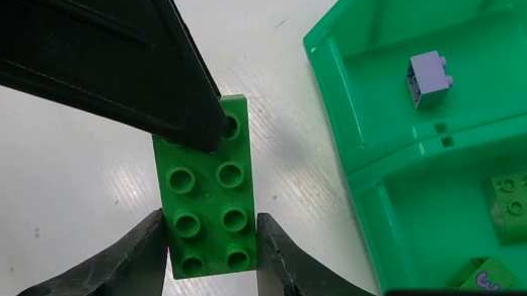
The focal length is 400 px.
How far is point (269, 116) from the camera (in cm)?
34.3
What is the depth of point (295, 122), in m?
0.336
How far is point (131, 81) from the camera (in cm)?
10.8
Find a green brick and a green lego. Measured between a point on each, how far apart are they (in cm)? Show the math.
Green brick: pixel (514, 196), depth ≈ 26.7 cm
Green lego: pixel (205, 189), depth ≈ 13.6 cm
Offset across the image ≈ 20.3 cm
Depth offset = 26.7 − 13.6 = 13.1 cm
Total distance = √(offset across the image² + depth offset²) = √(20.3² + 13.1²) = 24.2 cm
